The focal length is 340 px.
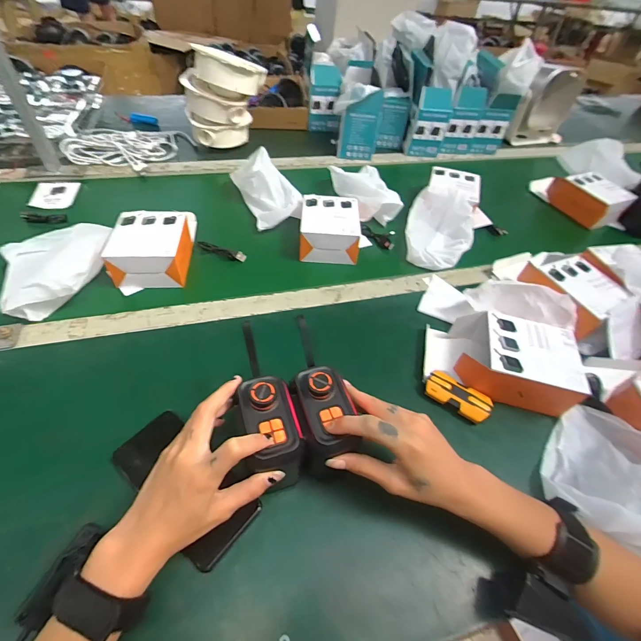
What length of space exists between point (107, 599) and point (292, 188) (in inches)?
24.05

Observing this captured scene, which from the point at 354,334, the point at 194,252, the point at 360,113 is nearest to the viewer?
the point at 354,334

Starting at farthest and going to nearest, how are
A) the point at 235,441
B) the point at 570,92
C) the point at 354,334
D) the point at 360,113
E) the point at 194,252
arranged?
the point at 570,92
the point at 360,113
the point at 194,252
the point at 354,334
the point at 235,441

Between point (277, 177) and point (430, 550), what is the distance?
0.640 meters

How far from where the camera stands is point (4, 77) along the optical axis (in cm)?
56.4

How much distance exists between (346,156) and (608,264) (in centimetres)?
59.5

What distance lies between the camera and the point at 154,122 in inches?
35.05

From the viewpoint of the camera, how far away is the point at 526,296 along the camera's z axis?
47.2 centimetres

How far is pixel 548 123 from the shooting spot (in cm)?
102.2

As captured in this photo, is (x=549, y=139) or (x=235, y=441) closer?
(x=235, y=441)

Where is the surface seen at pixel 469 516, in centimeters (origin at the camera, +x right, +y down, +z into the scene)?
(13.1, 17.2, 30.2)

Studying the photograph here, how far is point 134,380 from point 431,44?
933 millimetres

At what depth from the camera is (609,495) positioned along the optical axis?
1.137 ft

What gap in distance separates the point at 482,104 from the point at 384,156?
0.874 feet

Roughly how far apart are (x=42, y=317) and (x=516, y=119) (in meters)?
1.203

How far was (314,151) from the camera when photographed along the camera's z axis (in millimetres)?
992

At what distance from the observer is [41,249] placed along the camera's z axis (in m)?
0.511

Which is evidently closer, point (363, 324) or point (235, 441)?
point (235, 441)

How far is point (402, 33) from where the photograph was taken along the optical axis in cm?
93.3

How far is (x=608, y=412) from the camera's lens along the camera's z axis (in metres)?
0.412

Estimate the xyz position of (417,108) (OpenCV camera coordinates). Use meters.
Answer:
(0.233, -0.511, 0.830)

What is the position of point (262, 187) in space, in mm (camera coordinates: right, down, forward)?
(-110, -251, 651)

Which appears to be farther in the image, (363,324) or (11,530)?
(363,324)
